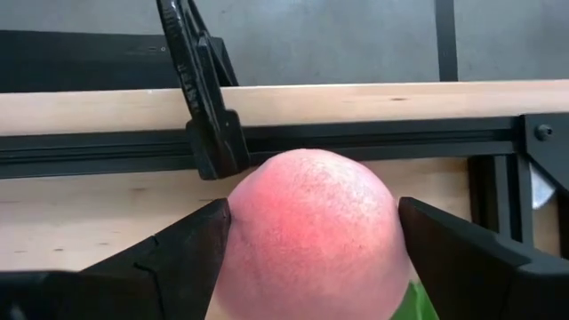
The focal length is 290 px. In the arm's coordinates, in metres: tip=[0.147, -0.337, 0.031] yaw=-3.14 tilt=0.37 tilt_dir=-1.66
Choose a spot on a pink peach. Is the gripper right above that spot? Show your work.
Pink peach: pixel (313, 236)
Where the gripper would land: (318, 208)
Offset right in the picture ~ -0.004 m
Offset up in the picture ~ -0.006 m
Picture right, in the arm's axes = (cos(yaw), sin(yaw)) = (cos(-3.14), sin(-3.14)) = (-1.000, -0.002)
Picture up, in the arm's axes = (-sin(yaw), cos(yaw)) = (0.002, -1.000)
Move = offset right * picture right + offset up * picture up = -0.004 * (-1.000, -0.002) + (-0.006) * (0.002, -1.000) = (0.004, 0.006) m
Target = tip + move = (0.147, -0.337) + (0.004, 0.006) = (0.151, -0.331) m
Length of the move = sqrt(0.004**2 + 0.006**2) = 0.007 m
Lined up (within 0.02 m)? 0.007 < 0.02, so yes
